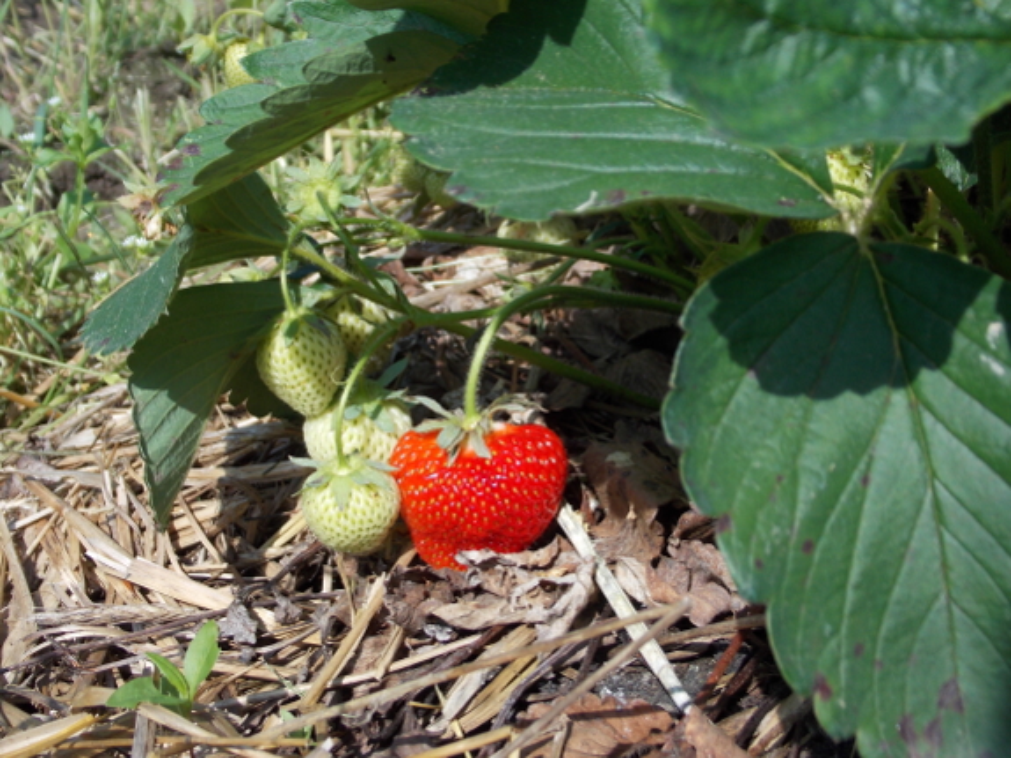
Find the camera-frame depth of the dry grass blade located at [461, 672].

About 31.4 centimeters.

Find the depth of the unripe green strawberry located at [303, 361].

About 35.3 centimeters.

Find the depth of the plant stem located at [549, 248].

About 37.7 centimeters.

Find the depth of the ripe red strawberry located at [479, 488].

About 34.7 centimeters.

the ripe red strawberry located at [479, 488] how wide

Maybe 3.8 centimeters.

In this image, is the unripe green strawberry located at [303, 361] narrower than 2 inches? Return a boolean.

true

